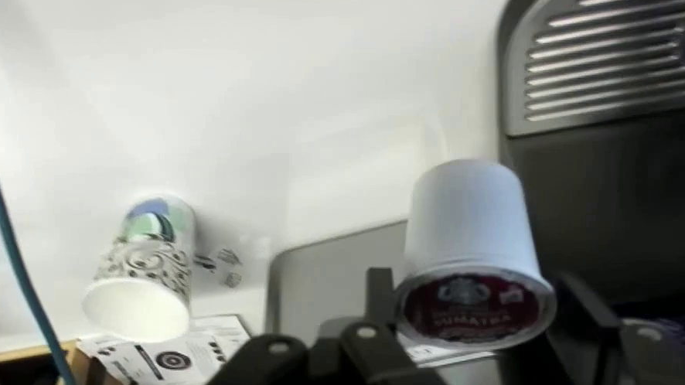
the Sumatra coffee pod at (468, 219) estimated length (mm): 62
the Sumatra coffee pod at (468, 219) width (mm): 38
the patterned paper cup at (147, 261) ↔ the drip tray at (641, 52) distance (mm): 407
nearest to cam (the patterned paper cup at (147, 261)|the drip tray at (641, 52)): drip tray
